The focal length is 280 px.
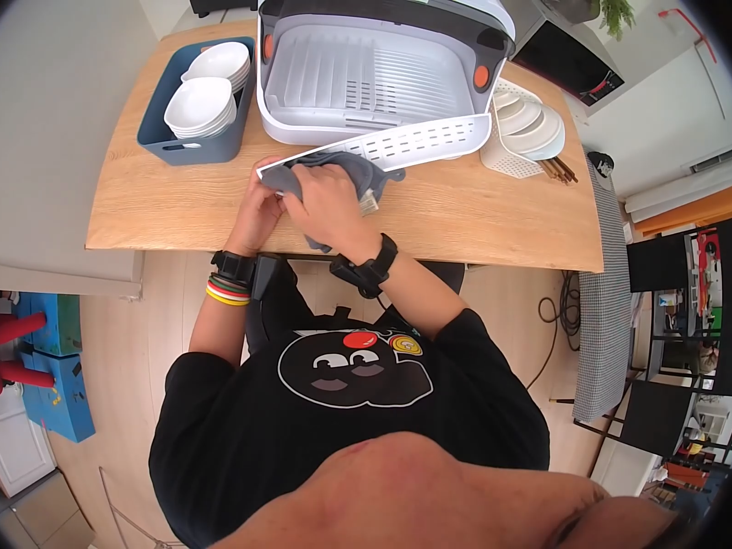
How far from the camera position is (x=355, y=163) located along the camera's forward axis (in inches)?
13.93

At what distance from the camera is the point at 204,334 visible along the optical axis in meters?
0.348

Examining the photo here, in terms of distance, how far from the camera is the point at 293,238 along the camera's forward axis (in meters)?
0.420

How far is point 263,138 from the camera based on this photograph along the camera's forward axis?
42.6cm

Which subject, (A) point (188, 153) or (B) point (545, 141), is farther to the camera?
(B) point (545, 141)

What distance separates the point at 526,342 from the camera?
143.6cm

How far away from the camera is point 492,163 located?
472 mm

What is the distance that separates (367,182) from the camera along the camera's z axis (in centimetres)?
35.7

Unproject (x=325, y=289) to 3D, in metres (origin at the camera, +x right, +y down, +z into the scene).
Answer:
(-0.173, 0.063, 1.203)

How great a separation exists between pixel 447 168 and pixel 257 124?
1.166 feet

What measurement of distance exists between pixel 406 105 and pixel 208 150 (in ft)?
1.135

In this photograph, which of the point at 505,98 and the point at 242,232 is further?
the point at 505,98

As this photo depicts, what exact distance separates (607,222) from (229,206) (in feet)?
5.318

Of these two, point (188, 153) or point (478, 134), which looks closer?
point (188, 153)

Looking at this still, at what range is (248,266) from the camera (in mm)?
371

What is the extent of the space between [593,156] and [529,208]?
1305 millimetres

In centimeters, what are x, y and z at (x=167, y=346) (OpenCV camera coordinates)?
(-96.2, 35.5, 108.3)

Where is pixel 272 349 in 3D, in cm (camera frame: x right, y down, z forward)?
(-11.1, 8.9, 31.3)

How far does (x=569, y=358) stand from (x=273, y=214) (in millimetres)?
2002

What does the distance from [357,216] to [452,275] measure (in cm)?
40.8

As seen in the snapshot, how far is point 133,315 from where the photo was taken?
1.041 metres
